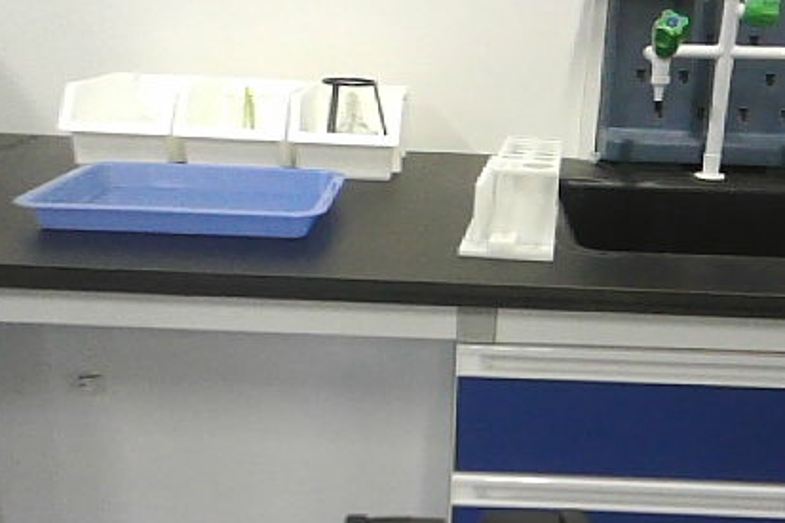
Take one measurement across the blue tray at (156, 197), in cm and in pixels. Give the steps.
Actual size ~ 32.6 cm
Edges: (27, 192), (329, 204)
Size in the image = sqrt((329 - 27)**2 + (204 - 192)**2) = 302 px
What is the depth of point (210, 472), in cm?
138.7
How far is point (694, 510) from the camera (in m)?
0.987
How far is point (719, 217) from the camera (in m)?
1.382
